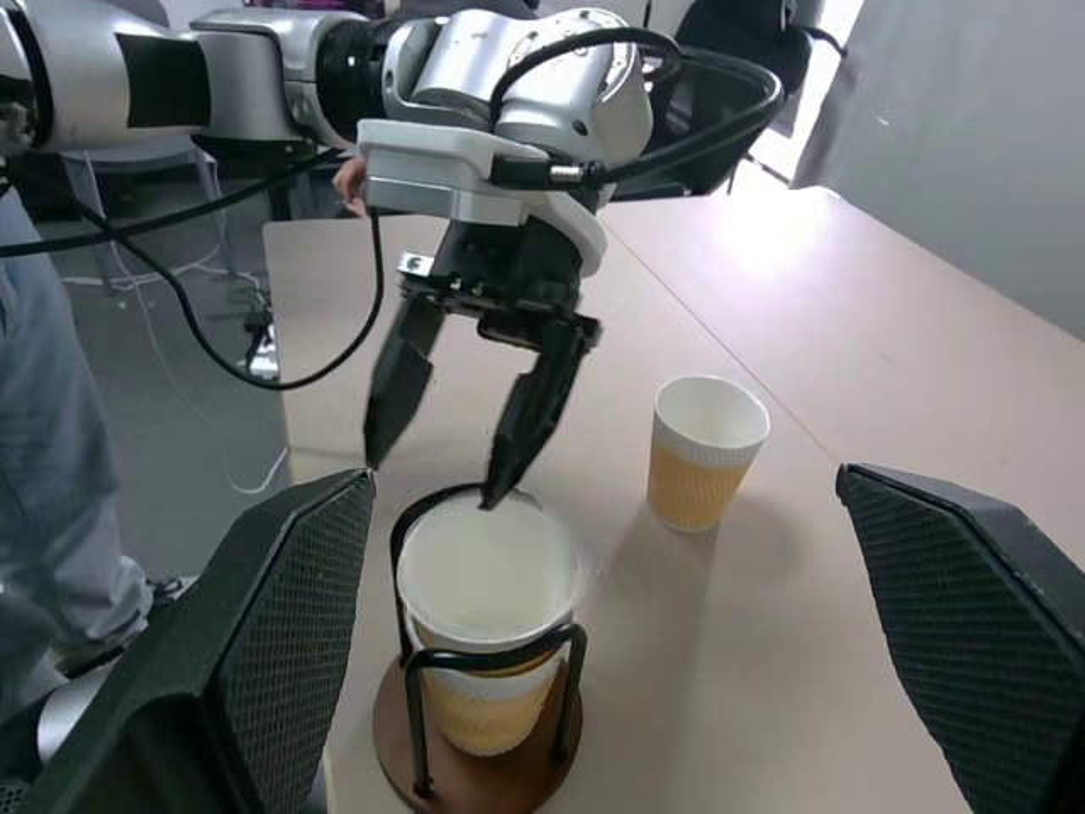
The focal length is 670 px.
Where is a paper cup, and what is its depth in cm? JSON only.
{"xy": [714, 406], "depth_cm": 43.6}
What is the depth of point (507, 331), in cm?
27.8
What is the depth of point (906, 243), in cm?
87.5
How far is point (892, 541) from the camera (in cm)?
9.0
